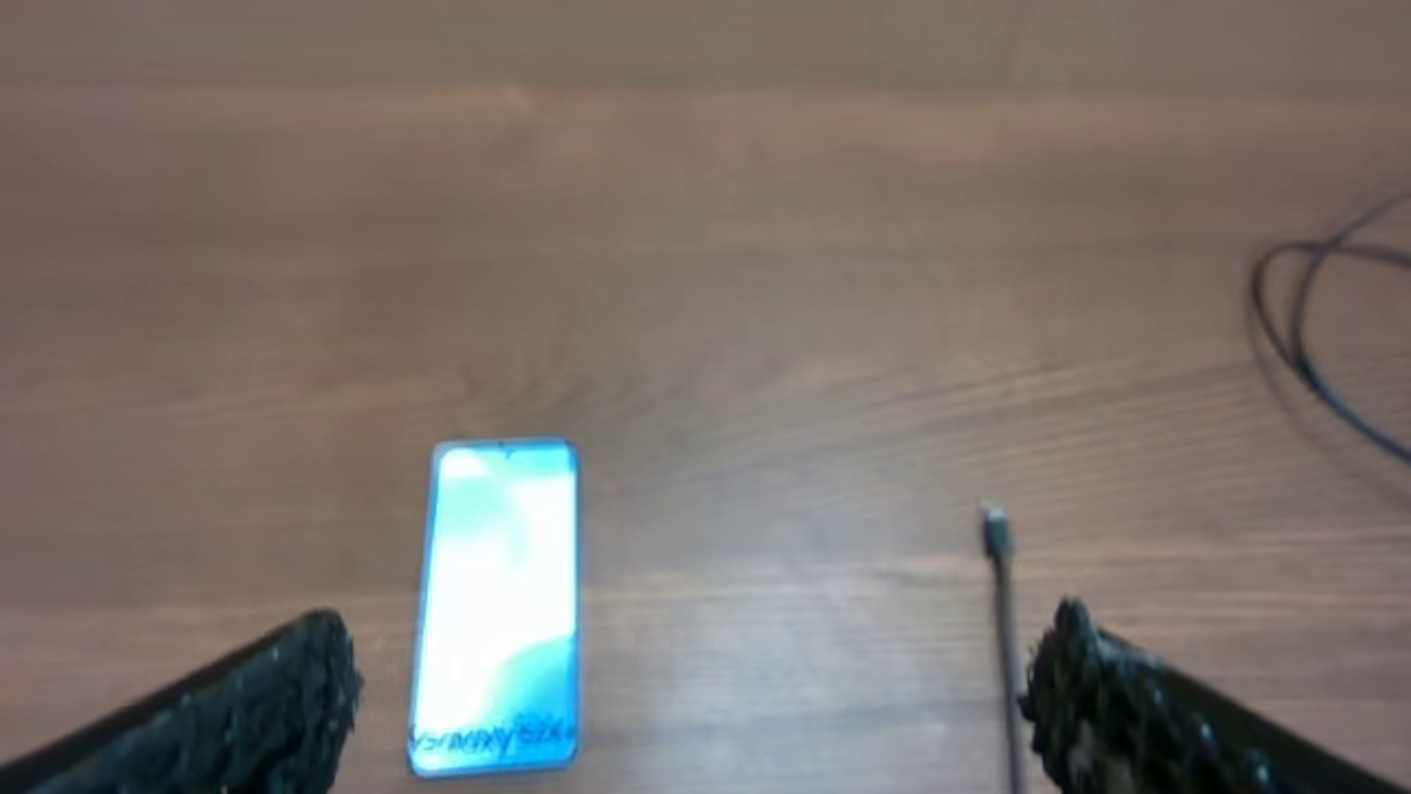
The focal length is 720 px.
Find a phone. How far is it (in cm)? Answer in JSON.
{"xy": [497, 631], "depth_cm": 34.7}
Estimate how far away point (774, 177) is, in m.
0.511
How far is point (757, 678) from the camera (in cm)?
35.2
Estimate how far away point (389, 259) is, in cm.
45.3
